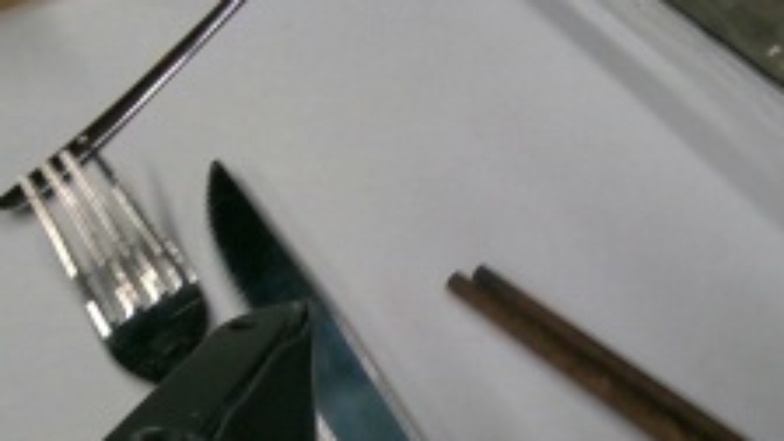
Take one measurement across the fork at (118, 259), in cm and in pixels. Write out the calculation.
Real size ~ 2.2 cm
Edge pixels: (79, 286), (160, 231)
Apparent size = sqrt((160 - 79)**2 + (286 - 231)**2) = 98 px
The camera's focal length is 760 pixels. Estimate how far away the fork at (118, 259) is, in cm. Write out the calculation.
Distance from the camera = focal length * real size / apparent size = 760 * 2.2 / 98 = 17.1 cm
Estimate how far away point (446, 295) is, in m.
0.17
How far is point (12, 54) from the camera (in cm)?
23.2
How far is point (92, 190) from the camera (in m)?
0.20
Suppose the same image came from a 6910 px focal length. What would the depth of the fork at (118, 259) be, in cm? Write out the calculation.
Distance from the camera = focal length * real size / apparent size = 6910 * 2.2 / 98 = 155.1 cm
